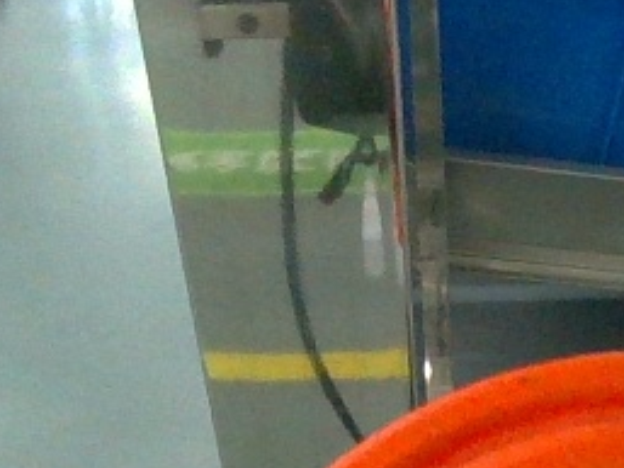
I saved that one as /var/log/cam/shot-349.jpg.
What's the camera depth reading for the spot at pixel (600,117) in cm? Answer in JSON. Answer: {"answer_cm": 81.7}
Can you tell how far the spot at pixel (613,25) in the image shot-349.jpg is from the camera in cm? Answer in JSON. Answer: {"answer_cm": 77.8}
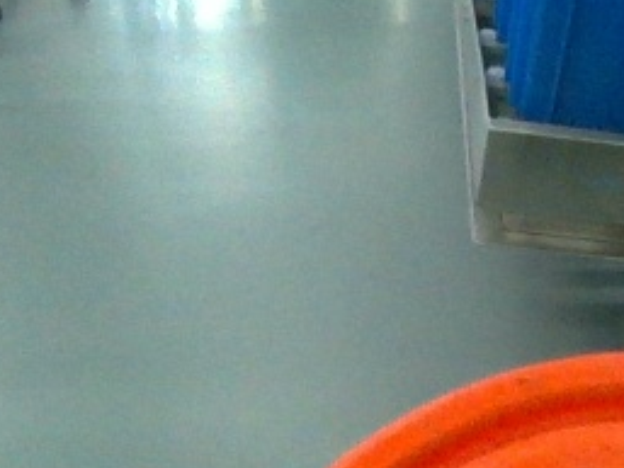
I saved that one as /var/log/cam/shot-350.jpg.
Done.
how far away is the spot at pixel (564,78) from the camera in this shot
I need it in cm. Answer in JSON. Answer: {"answer_cm": 80.1}
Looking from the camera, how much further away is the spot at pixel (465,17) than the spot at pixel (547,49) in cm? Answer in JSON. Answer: {"answer_cm": 37.3}
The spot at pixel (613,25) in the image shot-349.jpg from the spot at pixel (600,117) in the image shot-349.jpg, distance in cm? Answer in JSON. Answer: {"answer_cm": 8.0}
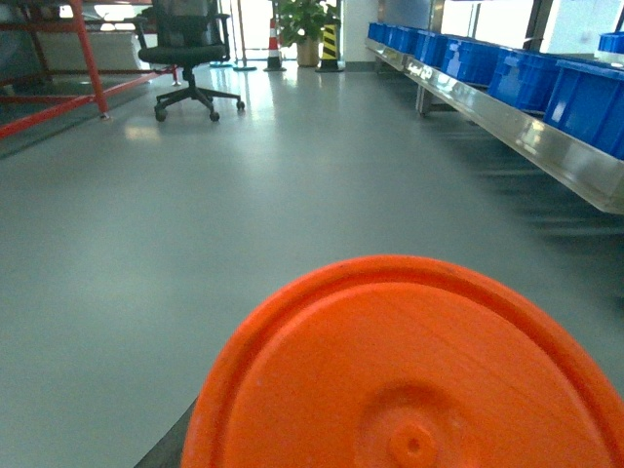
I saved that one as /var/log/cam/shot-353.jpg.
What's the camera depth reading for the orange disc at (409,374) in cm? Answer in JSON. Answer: {"answer_cm": 7.6}
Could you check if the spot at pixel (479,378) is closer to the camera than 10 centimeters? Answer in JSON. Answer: {"answer": true}
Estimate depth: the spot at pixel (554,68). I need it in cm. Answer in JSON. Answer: {"answer_cm": 116.5}
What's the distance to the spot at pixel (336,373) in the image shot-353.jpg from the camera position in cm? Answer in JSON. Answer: {"answer_cm": 7.7}
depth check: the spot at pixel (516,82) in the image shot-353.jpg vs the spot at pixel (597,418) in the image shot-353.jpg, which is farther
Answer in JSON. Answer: {"answer": "spot at pixel (516,82) in the image shot-353.jpg"}
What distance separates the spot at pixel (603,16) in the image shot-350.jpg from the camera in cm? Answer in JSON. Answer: {"answer_cm": 76.3}
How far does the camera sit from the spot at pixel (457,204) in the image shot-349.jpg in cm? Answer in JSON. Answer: {"answer_cm": 80.8}
